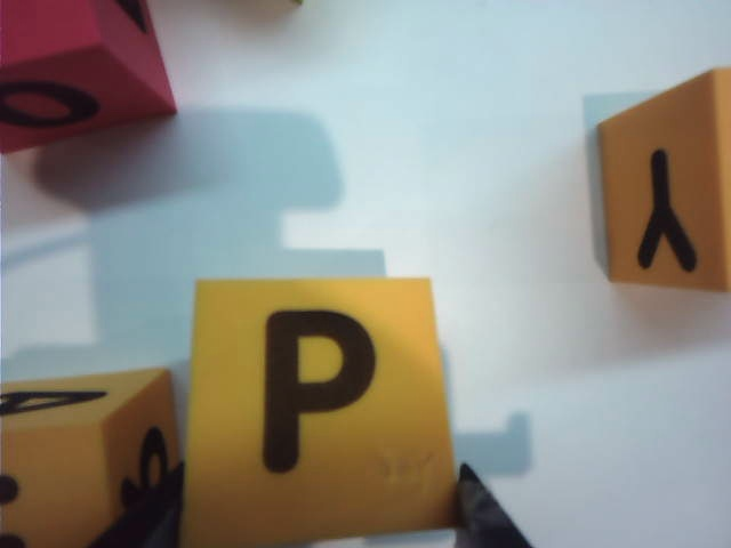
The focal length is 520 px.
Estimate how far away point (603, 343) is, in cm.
16.5
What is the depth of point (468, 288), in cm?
16.1
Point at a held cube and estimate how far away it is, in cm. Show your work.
Pixel: (314, 405)
Endpoints: (189, 414), (445, 411)
Span in pixels = sqrt((445 - 189)**2 + (414 - 411)**2) = 256 px
True span ~ 4.7 cm
Distance from the camera = focal length * true span / span in pixels = 520 * 4.7 / 256 = 9.5 cm
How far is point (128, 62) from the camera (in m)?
0.11
